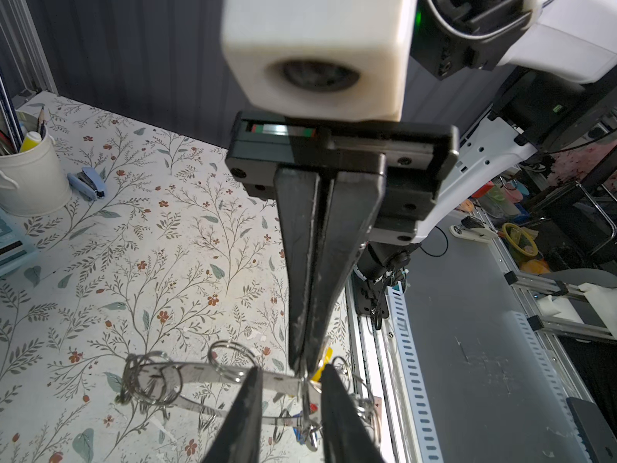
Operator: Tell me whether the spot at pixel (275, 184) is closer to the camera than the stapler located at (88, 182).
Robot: yes
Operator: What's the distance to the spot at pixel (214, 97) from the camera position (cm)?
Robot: Somewhere near 59.9cm.
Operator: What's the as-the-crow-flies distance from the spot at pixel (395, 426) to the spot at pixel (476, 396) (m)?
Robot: I get 0.199m.
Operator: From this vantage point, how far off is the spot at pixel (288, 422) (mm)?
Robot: Depth: 360mm.
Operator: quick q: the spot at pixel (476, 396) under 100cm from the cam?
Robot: yes
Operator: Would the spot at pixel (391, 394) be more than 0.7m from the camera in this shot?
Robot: no
